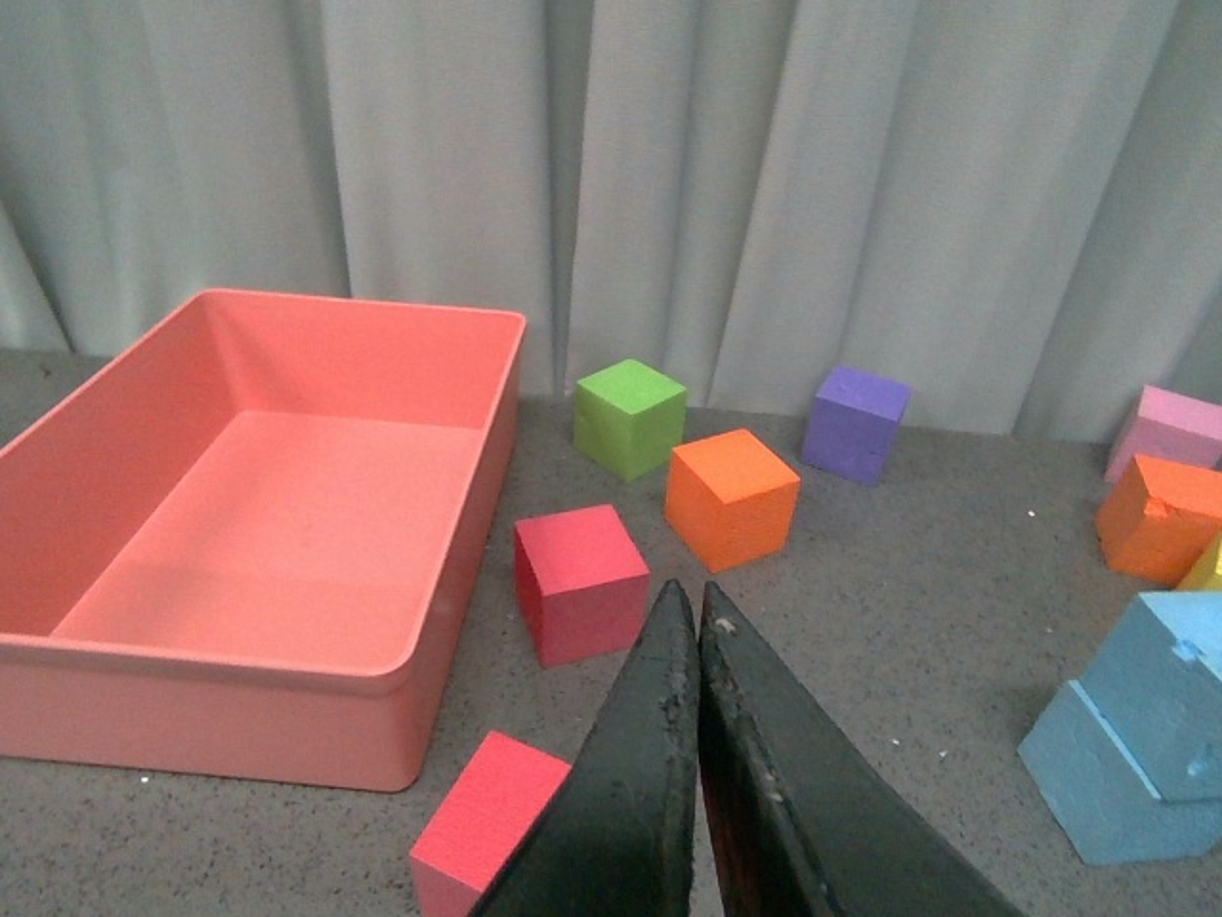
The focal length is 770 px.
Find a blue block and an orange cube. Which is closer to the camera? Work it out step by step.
Blue block: pixel (1100, 793), depth ≈ 34.1 cm
Orange cube: pixel (732, 491), depth ≈ 46.9 cm
Depths: 34.1 < 46.9
Closer to the camera: blue block
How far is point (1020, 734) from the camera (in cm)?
40.6
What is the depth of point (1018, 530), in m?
0.554
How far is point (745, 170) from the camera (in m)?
0.566
